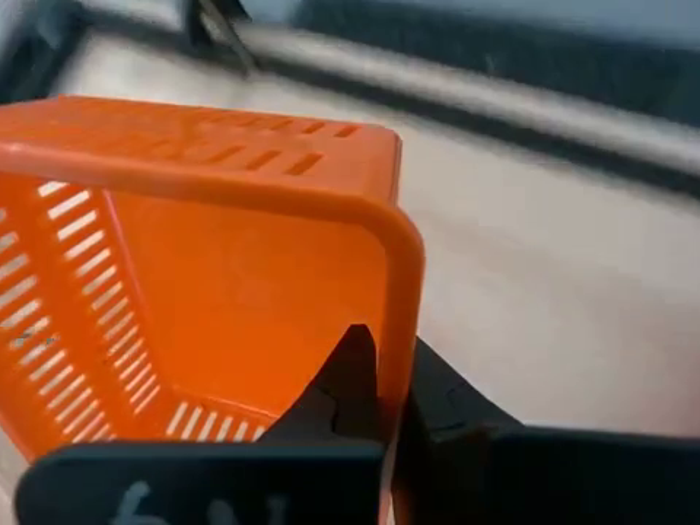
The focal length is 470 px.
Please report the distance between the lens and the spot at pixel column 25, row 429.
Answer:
About 5.4 inches
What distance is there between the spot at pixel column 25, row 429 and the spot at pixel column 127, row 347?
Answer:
About 1.7 inches
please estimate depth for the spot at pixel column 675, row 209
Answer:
About 8.6 inches
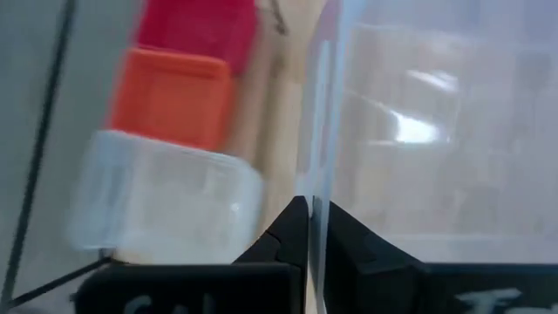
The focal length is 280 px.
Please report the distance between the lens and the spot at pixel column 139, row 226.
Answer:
About 16.8 inches
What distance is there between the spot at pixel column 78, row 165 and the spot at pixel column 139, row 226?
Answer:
About 56.7 inches
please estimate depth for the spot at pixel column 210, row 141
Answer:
About 14.1 inches
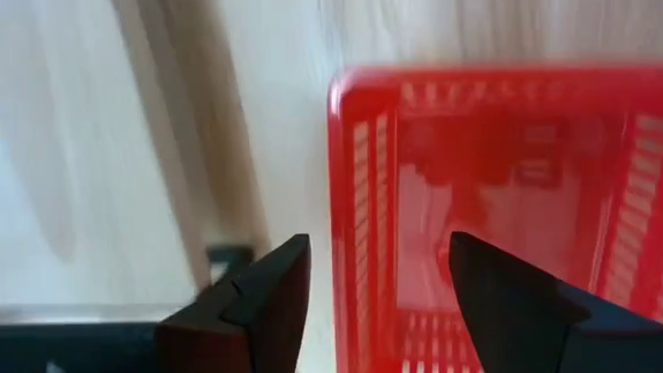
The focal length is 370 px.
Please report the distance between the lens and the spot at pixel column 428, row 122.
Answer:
About 6.1 inches
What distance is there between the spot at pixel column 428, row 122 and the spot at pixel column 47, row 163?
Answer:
About 6.2 inches
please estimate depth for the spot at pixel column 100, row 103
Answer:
About 5.5 inches
